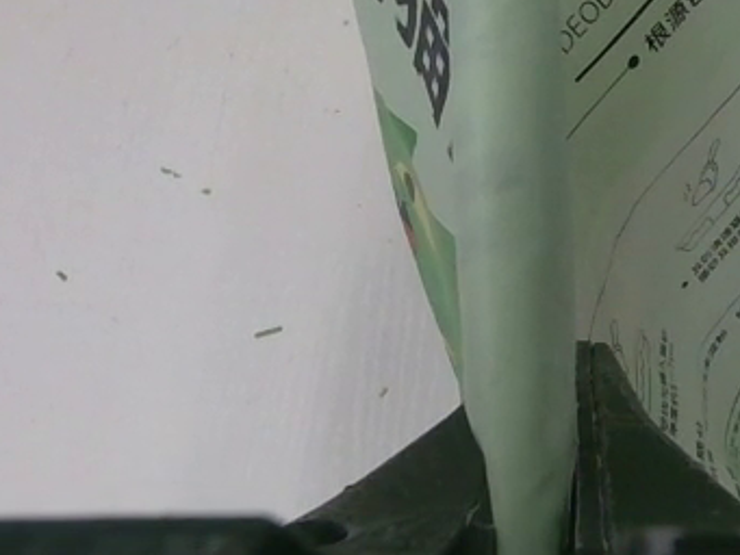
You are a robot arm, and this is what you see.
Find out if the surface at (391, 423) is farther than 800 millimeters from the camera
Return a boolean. False
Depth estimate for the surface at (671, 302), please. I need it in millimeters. Approximately 188 millimeters.
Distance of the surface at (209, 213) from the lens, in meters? Approximately 0.392 meters.
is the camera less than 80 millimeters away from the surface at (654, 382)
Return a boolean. False
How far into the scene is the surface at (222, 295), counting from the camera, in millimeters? Approximately 386 millimeters.
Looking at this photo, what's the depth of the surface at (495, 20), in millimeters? Approximately 90 millimeters.
